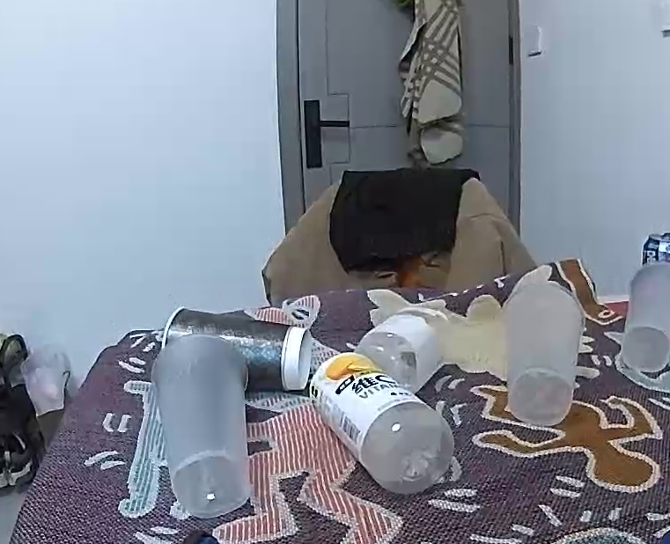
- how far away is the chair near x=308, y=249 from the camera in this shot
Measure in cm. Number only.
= 123.3
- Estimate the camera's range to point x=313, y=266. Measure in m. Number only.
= 1.227
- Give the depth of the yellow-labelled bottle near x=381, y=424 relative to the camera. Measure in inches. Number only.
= 13.4
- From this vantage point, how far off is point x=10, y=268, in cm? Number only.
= 172.9
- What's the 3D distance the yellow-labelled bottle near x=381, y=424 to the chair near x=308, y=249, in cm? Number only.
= 90.9
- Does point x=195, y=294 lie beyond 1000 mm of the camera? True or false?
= True
